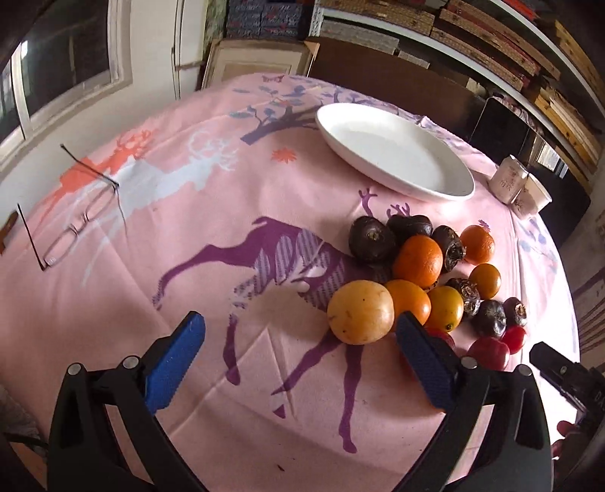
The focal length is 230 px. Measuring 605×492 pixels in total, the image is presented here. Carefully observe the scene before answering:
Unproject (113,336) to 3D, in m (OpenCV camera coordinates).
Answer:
(-0.133, 0.062, 0.117)

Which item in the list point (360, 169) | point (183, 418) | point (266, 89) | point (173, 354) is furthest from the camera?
point (266, 89)

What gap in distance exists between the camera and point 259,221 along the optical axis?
20.0cm

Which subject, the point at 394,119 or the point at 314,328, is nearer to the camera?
the point at 314,328

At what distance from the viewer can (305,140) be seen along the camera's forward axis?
296 mm

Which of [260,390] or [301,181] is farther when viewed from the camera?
[301,181]

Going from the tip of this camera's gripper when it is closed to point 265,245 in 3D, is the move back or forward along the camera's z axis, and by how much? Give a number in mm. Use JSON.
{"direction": "forward", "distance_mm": 56}

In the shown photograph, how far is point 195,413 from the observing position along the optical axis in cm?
10.3

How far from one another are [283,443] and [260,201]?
0.644 feet

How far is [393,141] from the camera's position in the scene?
0.348 metres

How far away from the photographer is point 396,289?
0.146 m

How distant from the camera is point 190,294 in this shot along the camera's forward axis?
0.151m

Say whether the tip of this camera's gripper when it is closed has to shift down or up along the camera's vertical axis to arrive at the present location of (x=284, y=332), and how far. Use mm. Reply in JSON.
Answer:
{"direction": "down", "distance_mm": 21}

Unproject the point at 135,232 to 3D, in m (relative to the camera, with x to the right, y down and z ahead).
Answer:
(-0.147, -0.015, 0.171)

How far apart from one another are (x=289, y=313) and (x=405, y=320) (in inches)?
3.19

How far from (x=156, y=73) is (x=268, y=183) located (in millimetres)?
1276

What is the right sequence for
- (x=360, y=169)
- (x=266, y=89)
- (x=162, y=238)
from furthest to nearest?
(x=266, y=89) > (x=360, y=169) > (x=162, y=238)

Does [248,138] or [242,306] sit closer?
[242,306]

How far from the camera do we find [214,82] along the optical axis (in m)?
1.049

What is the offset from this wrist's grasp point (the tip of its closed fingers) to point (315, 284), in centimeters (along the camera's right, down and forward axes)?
(1.2, -0.8, 4.2)

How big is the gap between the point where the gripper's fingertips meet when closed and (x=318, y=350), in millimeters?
36

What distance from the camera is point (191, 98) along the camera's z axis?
0.342 meters

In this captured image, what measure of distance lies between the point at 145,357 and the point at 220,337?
0.072 meters

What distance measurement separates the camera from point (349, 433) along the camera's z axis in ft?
0.356

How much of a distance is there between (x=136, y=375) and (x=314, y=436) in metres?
0.107

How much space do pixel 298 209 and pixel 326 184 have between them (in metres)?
0.052

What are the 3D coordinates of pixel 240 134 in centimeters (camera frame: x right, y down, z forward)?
(-8.1, -15.7, 28.6)
